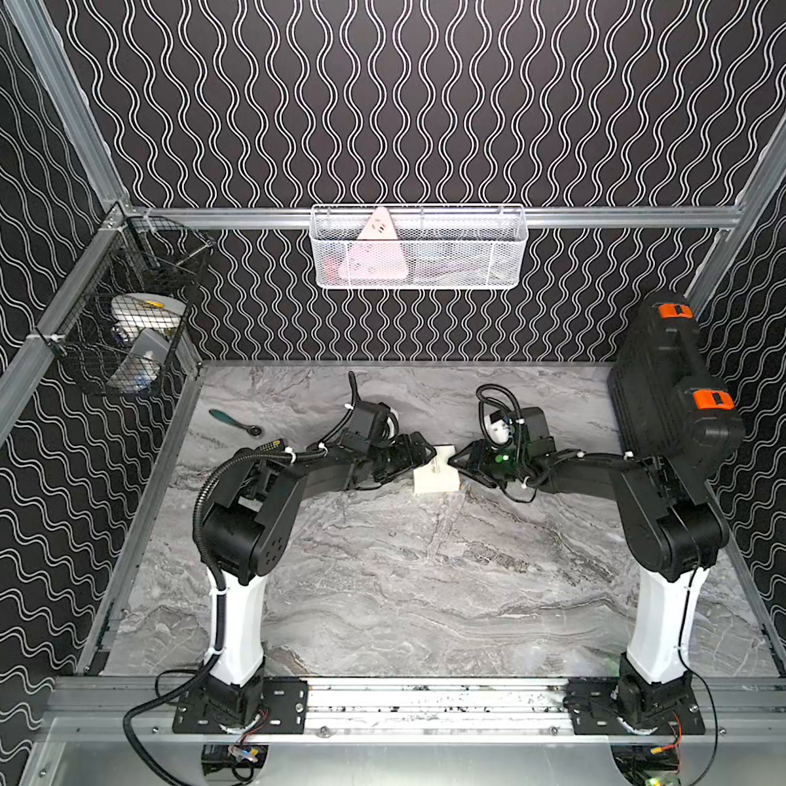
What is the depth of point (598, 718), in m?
0.747
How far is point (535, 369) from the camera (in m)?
1.228
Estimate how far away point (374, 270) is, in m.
0.907
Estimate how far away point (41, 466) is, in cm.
74.4
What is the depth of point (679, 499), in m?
0.590
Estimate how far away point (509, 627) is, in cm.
84.2
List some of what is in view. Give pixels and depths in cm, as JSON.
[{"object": "cream drawer jewelry box", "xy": [439, 476], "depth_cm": 99.4}, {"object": "black tool case orange latches", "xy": [673, 414], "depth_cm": 83.9}, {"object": "aluminium base rail", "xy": [83, 710], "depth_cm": 77.2}, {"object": "pink triangle card", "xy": [379, 255], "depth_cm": 87.8}]
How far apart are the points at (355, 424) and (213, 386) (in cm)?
53.5
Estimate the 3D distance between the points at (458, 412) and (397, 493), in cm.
26.2
